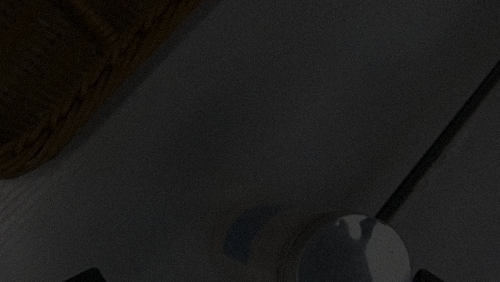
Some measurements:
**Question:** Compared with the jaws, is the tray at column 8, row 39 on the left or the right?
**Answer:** left

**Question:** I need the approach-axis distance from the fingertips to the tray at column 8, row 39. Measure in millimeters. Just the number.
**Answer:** 187

